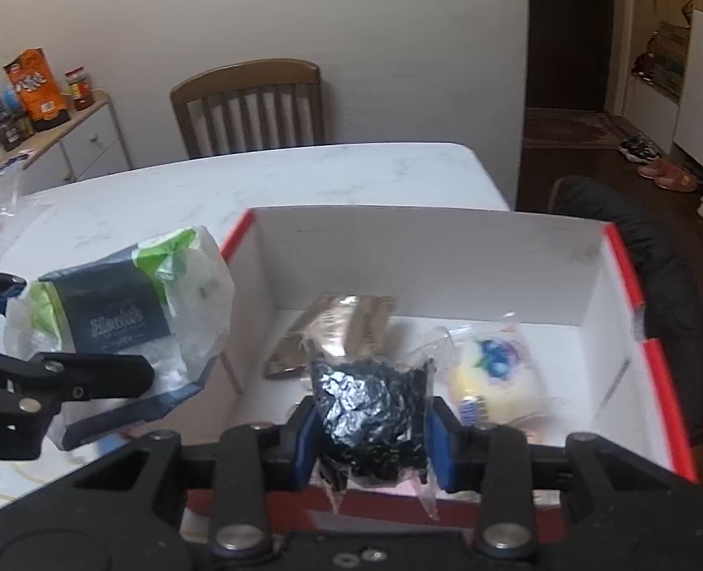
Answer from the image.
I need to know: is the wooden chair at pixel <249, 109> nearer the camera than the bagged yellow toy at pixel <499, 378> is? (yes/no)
no
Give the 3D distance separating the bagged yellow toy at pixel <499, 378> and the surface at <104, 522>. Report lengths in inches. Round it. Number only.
10
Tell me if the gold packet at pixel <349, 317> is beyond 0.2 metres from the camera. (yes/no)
yes
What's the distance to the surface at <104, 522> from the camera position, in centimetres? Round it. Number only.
5
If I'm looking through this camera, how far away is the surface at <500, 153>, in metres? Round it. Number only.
1.36
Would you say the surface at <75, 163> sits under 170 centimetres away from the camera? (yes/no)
yes
